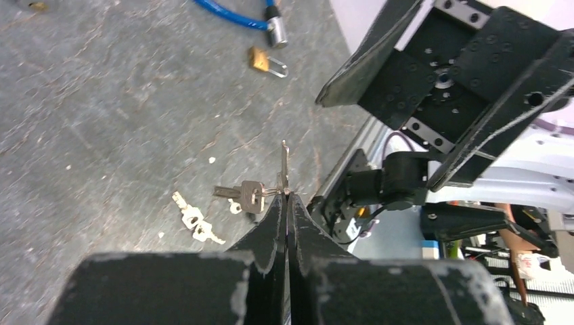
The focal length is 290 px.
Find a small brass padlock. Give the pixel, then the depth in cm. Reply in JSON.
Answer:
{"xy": [260, 59], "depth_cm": 40.5}

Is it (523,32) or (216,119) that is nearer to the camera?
(523,32)

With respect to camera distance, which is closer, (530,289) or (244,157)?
(244,157)

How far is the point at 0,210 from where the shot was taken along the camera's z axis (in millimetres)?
199

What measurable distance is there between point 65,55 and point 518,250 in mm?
3405

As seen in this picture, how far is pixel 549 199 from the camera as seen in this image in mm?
385

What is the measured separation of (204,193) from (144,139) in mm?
83

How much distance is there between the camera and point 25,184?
0.691ft

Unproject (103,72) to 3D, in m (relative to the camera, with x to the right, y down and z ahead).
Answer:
(-0.170, -0.083, 0.261)

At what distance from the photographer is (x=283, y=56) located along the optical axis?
1.529ft

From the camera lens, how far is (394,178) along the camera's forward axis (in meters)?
0.453

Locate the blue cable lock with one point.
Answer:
[233, 16]

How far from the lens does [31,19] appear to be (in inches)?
8.97

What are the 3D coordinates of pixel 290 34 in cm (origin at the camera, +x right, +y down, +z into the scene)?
(-0.2, -21.7, 49.0)

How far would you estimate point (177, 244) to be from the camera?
0.953 ft

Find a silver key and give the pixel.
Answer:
(285,168)

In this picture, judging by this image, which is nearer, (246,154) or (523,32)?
(523,32)

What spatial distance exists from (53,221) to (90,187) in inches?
1.37

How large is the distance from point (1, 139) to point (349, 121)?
0.517 metres

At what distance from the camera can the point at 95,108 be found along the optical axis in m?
0.252
